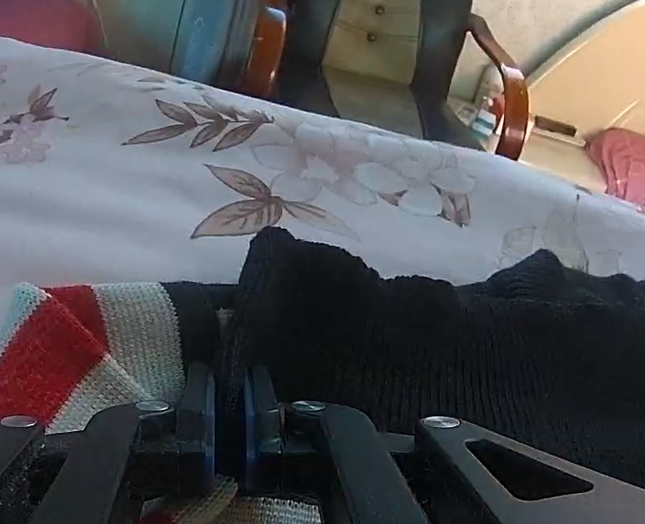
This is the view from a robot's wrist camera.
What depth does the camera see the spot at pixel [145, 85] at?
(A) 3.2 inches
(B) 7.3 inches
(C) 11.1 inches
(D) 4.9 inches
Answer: C
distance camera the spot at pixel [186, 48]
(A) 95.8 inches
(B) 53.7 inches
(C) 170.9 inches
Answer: B
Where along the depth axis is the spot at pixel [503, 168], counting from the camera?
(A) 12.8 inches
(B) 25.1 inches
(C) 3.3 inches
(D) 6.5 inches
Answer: A
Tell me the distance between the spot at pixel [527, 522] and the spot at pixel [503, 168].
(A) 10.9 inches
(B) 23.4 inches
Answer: A
